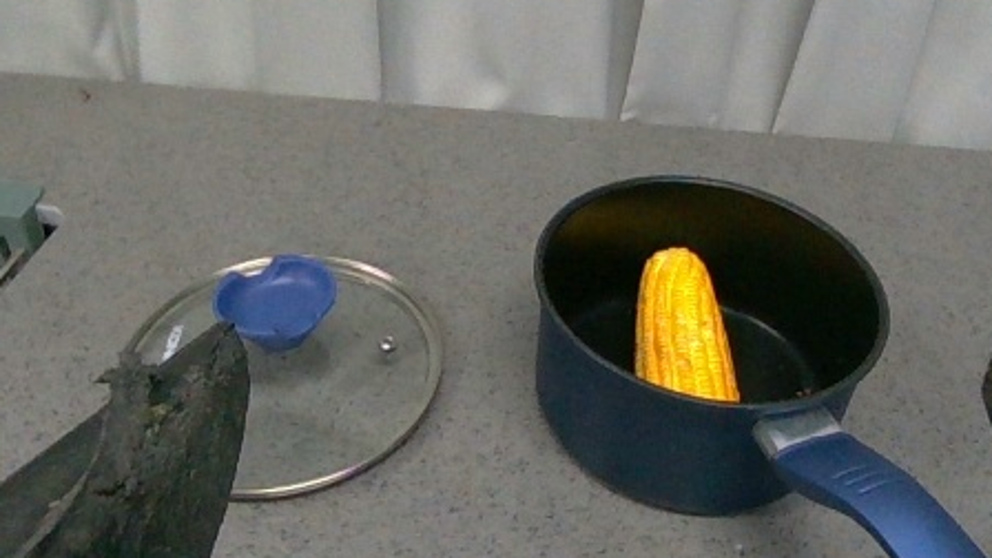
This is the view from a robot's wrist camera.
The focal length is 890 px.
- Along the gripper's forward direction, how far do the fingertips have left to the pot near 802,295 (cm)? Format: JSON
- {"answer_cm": 31.3}
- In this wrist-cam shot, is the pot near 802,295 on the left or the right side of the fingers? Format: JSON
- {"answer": "right"}
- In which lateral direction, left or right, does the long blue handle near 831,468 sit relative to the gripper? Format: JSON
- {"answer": "right"}
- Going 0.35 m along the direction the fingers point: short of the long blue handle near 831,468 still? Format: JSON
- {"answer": false}
